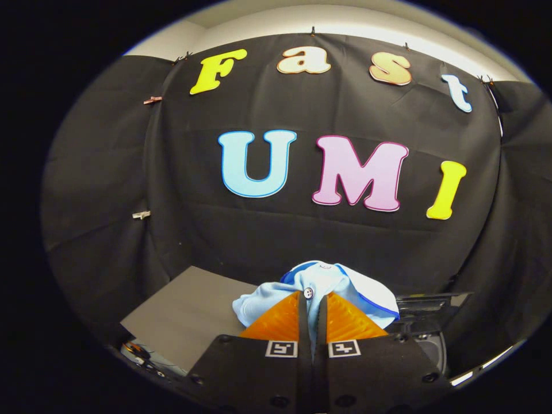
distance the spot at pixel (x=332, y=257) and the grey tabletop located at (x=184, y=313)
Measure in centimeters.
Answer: 65.9 cm
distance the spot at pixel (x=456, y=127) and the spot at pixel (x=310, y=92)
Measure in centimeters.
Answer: 65.3 cm
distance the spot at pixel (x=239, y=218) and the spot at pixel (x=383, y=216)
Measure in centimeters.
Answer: 62.2 cm
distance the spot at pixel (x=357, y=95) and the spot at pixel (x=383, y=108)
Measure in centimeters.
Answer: 11.7 cm
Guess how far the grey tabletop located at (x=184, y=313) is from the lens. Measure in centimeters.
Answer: 30.0 cm
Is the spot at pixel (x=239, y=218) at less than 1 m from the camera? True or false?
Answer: true
